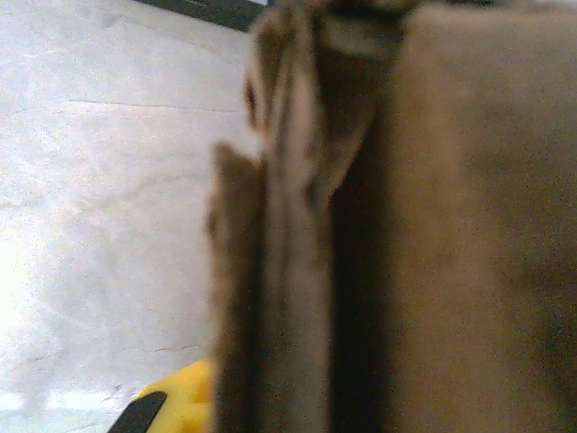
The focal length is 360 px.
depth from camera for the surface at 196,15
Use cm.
The camera sees the surface at 196,15 at a depth of 22.1 centimeters.

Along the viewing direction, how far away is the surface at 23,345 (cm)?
The camera sees the surface at 23,345 at a depth of 20.2 centimeters.

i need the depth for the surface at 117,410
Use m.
Relative to the camera, the surface at 117,410 sits at a depth of 0.229 meters.

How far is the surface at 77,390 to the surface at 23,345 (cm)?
The distance from the surface at 77,390 to the surface at 23,345 is 4.2 centimeters.

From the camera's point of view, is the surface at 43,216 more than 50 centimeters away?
no

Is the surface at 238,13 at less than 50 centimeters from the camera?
yes

